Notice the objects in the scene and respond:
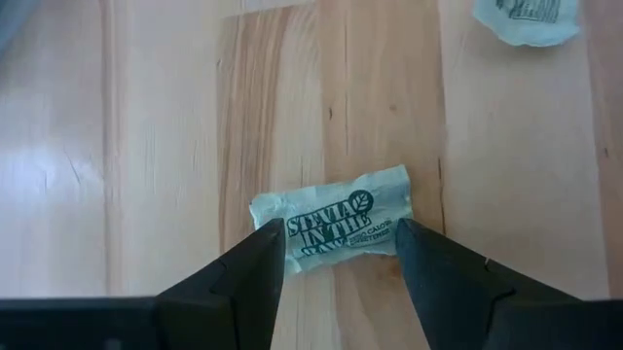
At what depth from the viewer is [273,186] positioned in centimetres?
11.8

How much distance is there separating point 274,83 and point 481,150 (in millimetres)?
77

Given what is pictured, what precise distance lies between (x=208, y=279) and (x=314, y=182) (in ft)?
0.19

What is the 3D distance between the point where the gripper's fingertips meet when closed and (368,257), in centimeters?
1.2

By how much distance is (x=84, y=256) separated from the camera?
0.14m

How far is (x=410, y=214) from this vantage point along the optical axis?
107 mm

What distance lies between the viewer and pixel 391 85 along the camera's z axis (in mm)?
110

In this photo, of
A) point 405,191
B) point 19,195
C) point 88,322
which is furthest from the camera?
point 19,195

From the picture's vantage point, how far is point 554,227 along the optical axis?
0.321 feet

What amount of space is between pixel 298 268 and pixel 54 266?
4.44 inches

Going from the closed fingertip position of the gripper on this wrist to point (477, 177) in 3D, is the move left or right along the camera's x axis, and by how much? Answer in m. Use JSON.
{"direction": "right", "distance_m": 0.044}

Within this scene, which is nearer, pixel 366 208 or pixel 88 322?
pixel 88 322

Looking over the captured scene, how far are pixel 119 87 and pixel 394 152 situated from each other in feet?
0.39

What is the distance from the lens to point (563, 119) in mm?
98

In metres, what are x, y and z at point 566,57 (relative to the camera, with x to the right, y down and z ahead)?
(0.079, -0.038, 0.098)

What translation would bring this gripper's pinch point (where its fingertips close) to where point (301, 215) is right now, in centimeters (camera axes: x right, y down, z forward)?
(-1.5, -0.6, 0.2)

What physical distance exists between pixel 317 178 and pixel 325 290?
0.132 feet

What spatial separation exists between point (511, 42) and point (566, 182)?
0.05 m

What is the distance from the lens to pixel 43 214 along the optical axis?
14.1cm

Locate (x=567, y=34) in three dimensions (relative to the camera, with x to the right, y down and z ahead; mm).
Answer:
(78, -45, 97)

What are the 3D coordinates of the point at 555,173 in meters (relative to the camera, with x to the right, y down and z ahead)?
(0.076, -0.001, 0.098)

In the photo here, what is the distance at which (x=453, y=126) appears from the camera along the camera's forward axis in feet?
0.34

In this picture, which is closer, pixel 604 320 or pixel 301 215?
pixel 604 320

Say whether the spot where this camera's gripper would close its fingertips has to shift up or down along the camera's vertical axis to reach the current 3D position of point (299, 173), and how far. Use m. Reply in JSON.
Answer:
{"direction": "up", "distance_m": 0.021}

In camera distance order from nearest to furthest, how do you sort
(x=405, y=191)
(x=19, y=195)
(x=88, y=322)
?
(x=88, y=322) → (x=405, y=191) → (x=19, y=195)

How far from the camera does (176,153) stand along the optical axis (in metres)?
0.13
